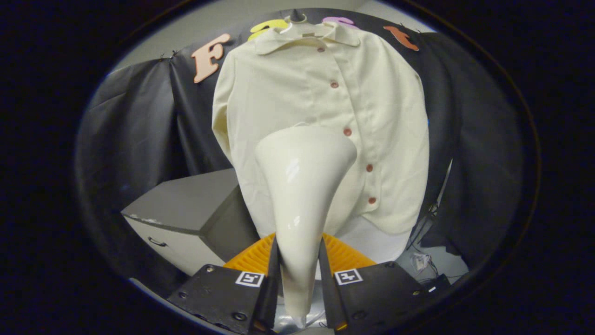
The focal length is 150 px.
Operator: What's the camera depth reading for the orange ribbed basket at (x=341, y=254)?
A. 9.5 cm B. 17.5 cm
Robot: A. 9.5 cm
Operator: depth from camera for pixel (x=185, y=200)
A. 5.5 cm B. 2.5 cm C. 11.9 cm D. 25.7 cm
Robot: D. 25.7 cm
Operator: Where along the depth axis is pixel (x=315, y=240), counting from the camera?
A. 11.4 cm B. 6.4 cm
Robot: A. 11.4 cm
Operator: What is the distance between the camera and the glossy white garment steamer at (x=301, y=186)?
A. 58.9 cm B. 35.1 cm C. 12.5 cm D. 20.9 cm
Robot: C. 12.5 cm
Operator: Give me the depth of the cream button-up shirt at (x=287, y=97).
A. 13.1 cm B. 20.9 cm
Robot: B. 20.9 cm
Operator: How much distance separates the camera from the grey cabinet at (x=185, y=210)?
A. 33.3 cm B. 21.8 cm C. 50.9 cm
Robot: B. 21.8 cm
